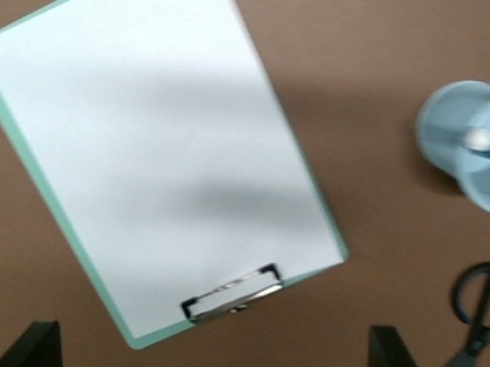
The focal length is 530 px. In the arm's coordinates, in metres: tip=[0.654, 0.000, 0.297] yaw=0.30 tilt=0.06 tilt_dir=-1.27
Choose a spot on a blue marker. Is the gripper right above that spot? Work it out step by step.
Blue marker: at (482, 142)
Where the gripper would land: (237, 158)
Gap right in the image: about 0.159 m
Gap up in the image: about 0.031 m
Image right, in the arm's axes = (cos(yaw), sin(yaw)) = (cos(0.30), sin(0.30)) = (0.955, 0.296)
Image up, in the arm's axes = (-sin(yaw), cos(yaw)) = (-0.296, 0.955)
Move = gap right * image right + gap up * image up = 0.159 * (0.955, 0.296) + 0.031 * (-0.296, 0.955) = (0.143, 0.077) m
Goal = tip + move = (0.654, 0.000) + (0.143, 0.077) = (0.797, 0.077) m
Length of the move = sqrt(0.143^2 + 0.077^2) = 0.162 m
Lined up (within 0.02 m)? 0.162 >= 0.02, so no
